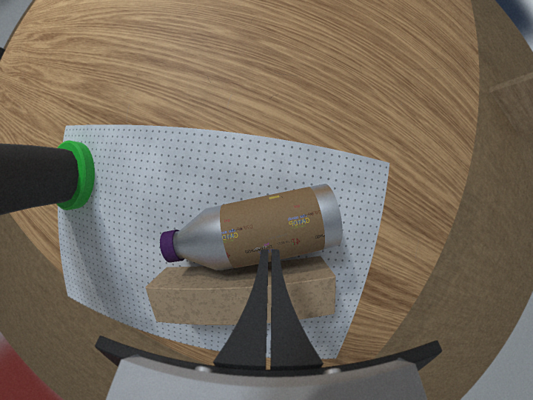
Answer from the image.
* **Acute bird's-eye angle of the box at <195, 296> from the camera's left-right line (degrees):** 5
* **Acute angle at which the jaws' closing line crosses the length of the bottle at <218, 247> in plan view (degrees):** 12
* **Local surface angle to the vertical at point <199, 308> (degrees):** 90
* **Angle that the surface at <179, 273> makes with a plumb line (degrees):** 0
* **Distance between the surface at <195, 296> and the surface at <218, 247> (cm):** 5
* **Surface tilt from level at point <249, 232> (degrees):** 13
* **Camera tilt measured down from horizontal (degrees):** 85
